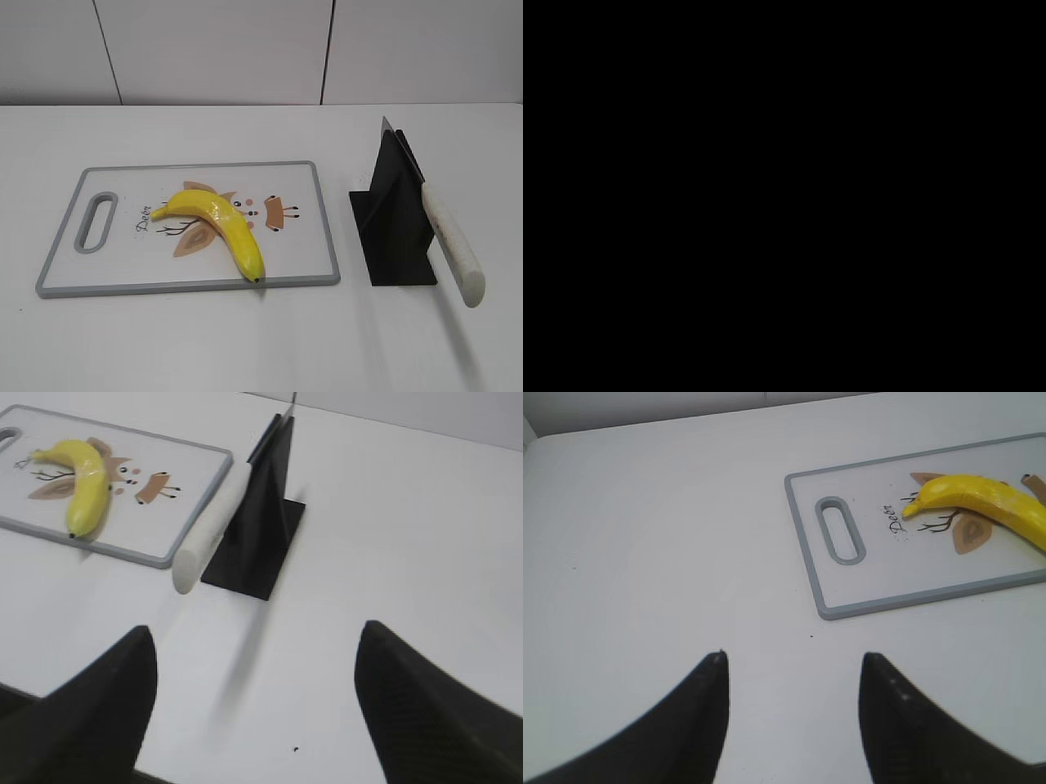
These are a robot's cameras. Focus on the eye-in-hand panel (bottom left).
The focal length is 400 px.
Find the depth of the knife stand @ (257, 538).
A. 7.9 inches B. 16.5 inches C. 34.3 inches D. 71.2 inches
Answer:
B
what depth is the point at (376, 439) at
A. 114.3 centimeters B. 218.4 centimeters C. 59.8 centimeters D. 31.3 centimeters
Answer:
C
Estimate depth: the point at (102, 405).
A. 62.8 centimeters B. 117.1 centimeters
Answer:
A
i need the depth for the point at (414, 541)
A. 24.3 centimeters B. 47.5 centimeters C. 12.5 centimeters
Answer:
B
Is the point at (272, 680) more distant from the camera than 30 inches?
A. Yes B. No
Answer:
B
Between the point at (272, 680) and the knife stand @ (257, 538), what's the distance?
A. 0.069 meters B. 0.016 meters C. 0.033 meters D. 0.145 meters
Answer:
D
